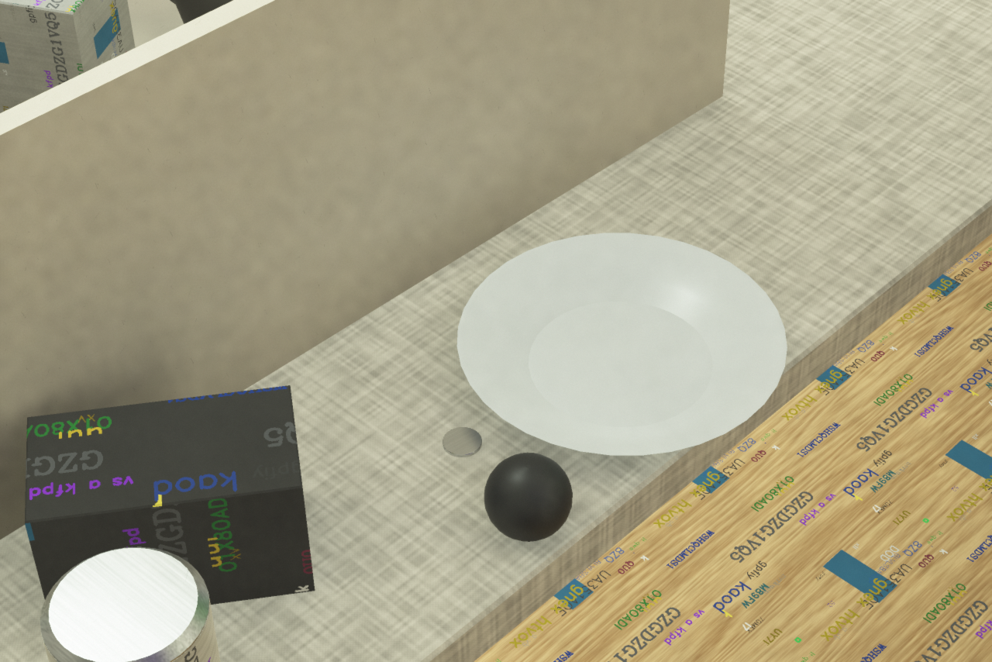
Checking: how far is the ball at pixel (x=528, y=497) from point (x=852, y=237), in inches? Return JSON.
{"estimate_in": 11.9}
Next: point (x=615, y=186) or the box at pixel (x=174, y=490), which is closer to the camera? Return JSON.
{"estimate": "box at pixel (x=174, y=490)"}
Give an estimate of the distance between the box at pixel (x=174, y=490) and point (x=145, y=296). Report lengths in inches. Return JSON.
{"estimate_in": 4.4}
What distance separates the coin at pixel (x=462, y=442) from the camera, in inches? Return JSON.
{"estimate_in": 39.0}
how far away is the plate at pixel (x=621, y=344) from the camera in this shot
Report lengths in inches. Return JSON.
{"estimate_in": 41.0}
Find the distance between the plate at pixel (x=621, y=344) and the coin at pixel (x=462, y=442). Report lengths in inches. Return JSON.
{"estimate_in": 4.3}
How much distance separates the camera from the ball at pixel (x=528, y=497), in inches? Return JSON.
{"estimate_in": 36.0}
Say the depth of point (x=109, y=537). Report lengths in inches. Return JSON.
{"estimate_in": 34.4}
